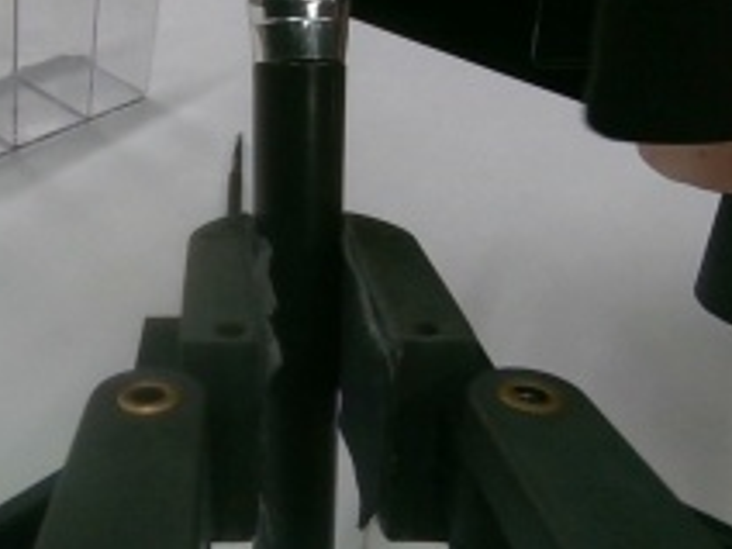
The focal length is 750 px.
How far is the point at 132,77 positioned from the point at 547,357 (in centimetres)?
20.8

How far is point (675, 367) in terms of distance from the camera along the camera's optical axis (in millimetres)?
292

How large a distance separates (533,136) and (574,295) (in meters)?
0.132

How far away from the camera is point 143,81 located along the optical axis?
0.331 metres

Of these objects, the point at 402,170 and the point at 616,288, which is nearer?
the point at 616,288

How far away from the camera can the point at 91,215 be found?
0.864ft

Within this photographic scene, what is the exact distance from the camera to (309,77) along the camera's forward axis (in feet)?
0.266

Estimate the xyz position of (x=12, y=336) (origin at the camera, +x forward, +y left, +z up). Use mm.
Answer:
(210, 105, -19)

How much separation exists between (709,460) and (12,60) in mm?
269

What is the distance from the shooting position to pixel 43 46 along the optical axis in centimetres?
26.4

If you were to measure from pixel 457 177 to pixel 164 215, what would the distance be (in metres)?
0.148

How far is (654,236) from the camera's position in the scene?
1.194 feet

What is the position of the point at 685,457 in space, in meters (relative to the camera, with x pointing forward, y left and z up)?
(0.257, -0.096, -0.056)

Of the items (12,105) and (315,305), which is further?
(12,105)

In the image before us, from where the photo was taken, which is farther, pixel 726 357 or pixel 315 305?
pixel 726 357

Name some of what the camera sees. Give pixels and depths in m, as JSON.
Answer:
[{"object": "dark tuft", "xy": [295, 164], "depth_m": 0.083}]

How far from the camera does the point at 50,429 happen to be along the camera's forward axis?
0.626 ft

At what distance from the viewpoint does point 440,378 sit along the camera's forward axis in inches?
2.67
